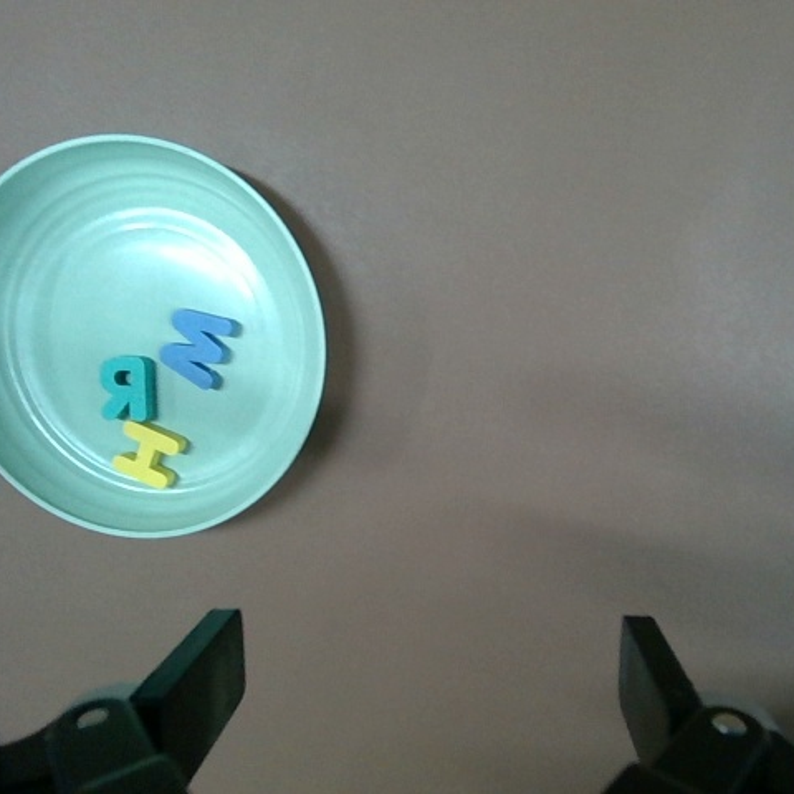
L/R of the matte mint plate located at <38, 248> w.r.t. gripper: left
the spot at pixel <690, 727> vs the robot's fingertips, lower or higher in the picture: lower
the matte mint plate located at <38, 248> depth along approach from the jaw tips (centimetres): 17.6
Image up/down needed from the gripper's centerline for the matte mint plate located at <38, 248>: up
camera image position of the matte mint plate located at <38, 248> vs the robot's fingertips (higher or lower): higher
